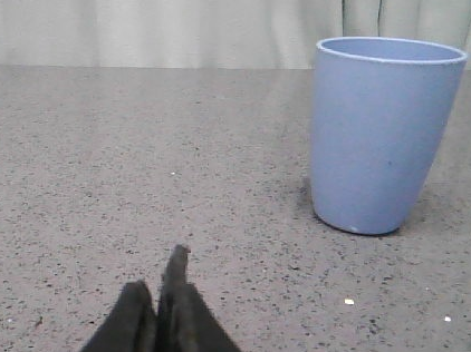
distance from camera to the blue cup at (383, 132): 29.2 cm
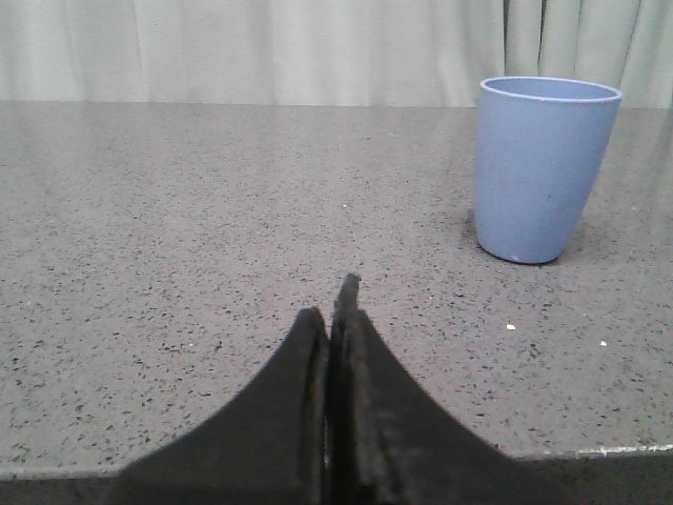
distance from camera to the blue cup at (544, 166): 29.1 cm
